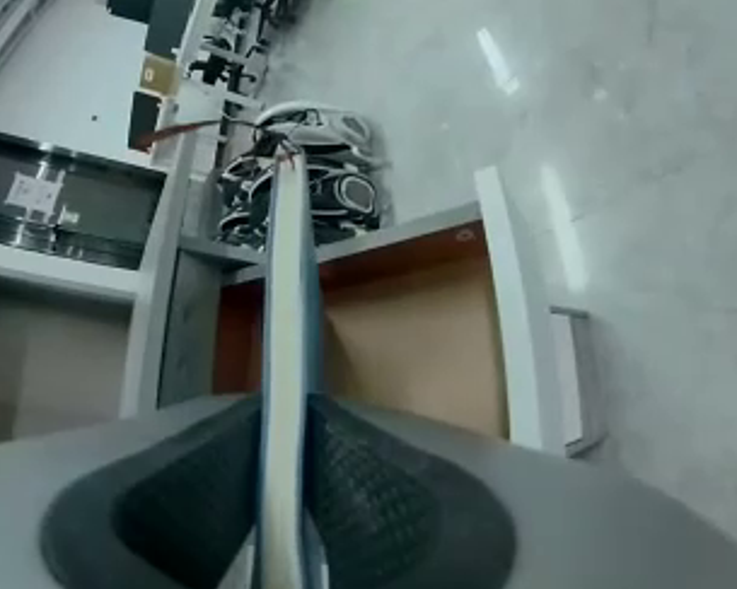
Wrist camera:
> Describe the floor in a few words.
Shiny, smooth grey floor
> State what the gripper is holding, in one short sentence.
The gripper is holding what looks like a book with a blue cover, seen edge-on.
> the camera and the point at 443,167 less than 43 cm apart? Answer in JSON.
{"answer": false}
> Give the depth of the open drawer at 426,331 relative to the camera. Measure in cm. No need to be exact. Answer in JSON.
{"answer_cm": 25}
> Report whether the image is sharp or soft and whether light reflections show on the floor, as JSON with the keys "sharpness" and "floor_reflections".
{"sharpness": "soft", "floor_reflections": true}
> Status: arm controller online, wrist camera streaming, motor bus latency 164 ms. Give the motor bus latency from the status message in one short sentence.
The motor bus latency is 164 ms.
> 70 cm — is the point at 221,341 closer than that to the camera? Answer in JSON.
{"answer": true}
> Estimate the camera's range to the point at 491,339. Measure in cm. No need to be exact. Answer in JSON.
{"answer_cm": 23}
